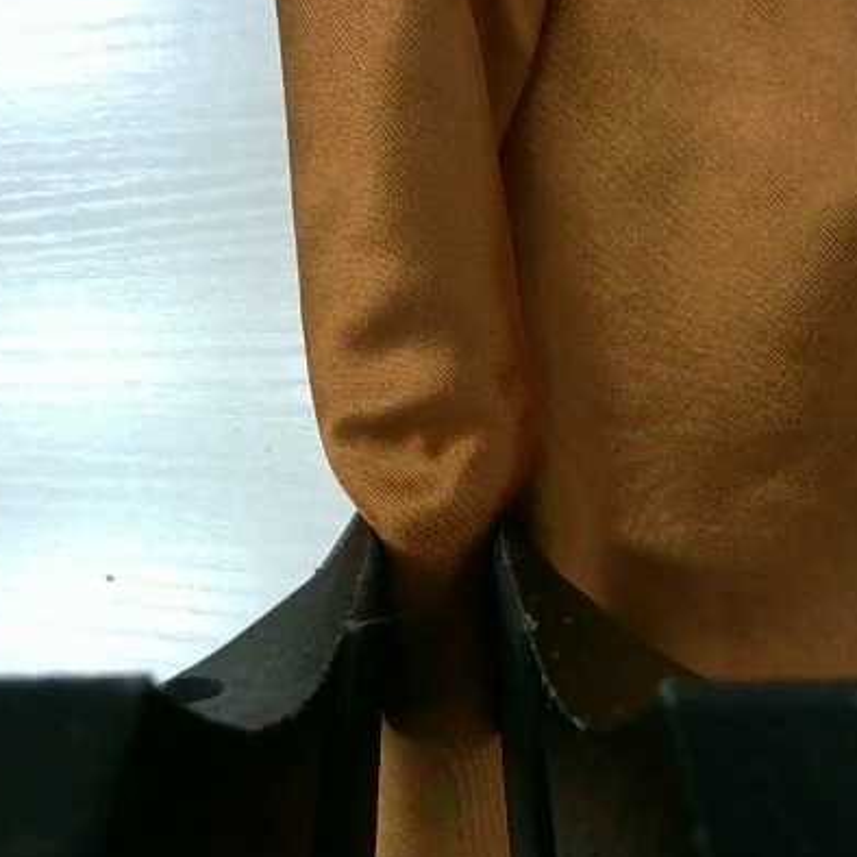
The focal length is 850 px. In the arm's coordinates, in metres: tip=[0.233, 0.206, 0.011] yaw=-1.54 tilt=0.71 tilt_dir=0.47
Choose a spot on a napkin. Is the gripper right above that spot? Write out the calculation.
Napkin: at (423, 440)
Spot straight below the gripper: (439, 538)
Error right in the image ≈ 0.004 m
Error up in the image ≈ 0.022 m
Image right, in the arm's axes = (cos(yaw), sin(yaw)) = (cos(-1.54), sin(-1.54)) = (0.031, -1.000)
Image up, in the arm's axes = (-sin(yaw), cos(yaw)) = (1.000, 0.031)
Move = error right × image right + error up × image up = 0.004 × (0.031, -1.000) + 0.022 × (1.000, 0.031) = (0.022, -0.003) m
New position = tip + move = (0.233, 0.206) + (0.022, -0.003) = (0.255, 0.203) m
Distance to move = √(0.022² + (-0.003)²) = 0.022 m
Lined up (within 0.02 m)? 0.022 ≥ 0.02, so no
